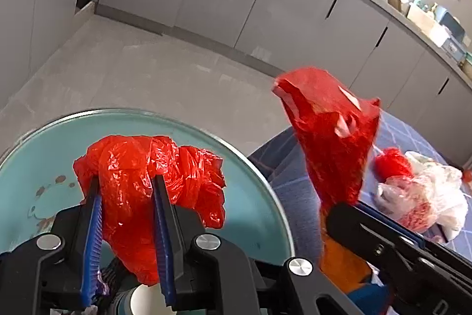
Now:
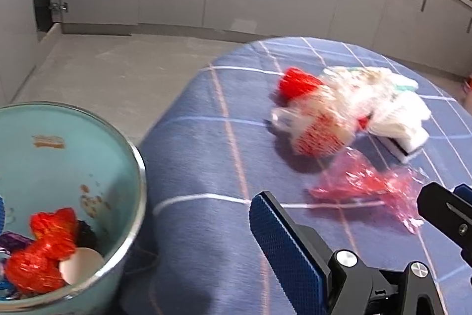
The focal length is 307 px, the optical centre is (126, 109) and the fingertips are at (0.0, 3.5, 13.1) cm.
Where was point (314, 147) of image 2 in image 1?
[409, 227]
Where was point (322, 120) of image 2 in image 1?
[422, 207]
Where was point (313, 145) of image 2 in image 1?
[409, 225]
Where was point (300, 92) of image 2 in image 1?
[398, 172]
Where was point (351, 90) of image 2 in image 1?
[440, 184]
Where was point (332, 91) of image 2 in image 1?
[430, 183]
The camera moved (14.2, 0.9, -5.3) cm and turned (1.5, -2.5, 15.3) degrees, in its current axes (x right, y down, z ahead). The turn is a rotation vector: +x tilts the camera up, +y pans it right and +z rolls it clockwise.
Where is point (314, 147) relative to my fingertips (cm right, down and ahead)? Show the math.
In image 1: (409, 227)
Lens distortion: too large to triangulate
Depth ~ 21.7 cm
Right of the camera ~ 15.5 cm
Down from the camera ~ 3.1 cm
Offset = (right, down, depth) - fingertips = (15.5, 3.1, 21.7) - (0.0, 3.5, 13.1) = (15.5, -0.4, 8.6) cm
Would the fingertips close on that exact spot? no
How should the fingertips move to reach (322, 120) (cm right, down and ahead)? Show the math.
In image 1: (422, 207)
Lens distortion: too large to triangulate
Depth ~ 21.0 cm
Right of the camera ~ 15.7 cm
Down from the camera ~ 0.9 cm
Offset = (right, down, depth) - fingertips = (15.7, 0.9, 21.0) - (0.0, 3.5, 13.1) = (15.7, -2.6, 7.9) cm
Would the fingertips close on that exact spot? no
